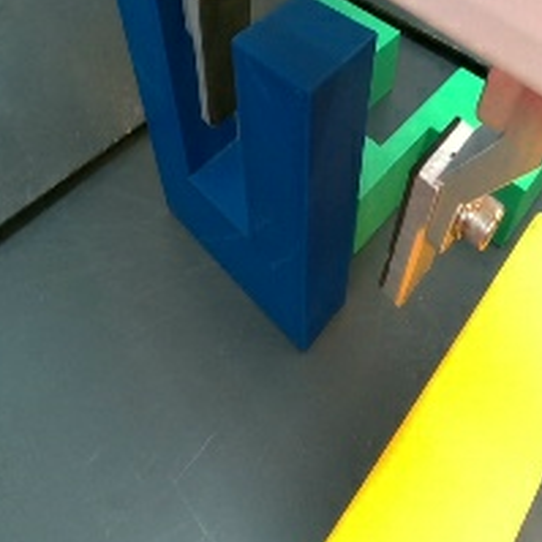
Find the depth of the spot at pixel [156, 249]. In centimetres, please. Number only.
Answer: 21.9
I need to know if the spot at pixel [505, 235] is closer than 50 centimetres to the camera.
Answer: Yes.
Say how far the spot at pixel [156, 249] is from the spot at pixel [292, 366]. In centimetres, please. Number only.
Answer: 8.6
